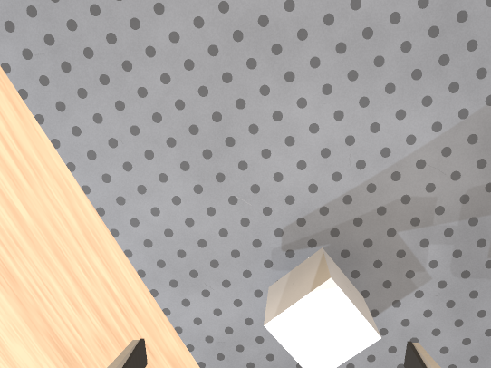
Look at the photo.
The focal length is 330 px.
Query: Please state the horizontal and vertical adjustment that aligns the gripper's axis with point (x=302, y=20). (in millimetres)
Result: 12 mm to the right, 133 mm up
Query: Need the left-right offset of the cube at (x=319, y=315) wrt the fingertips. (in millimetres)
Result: 20 mm to the right
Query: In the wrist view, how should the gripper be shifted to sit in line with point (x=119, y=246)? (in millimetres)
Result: 91 mm to the left, 17 mm up
